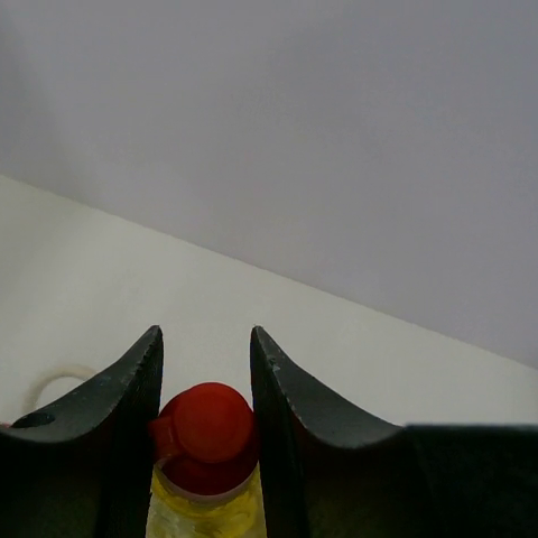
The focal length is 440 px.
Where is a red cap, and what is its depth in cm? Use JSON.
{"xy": [203, 430], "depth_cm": 11.0}
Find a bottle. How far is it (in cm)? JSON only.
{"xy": [206, 475], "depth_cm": 11.0}
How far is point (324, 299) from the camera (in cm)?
71.5
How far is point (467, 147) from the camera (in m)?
0.488
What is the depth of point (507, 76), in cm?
42.8
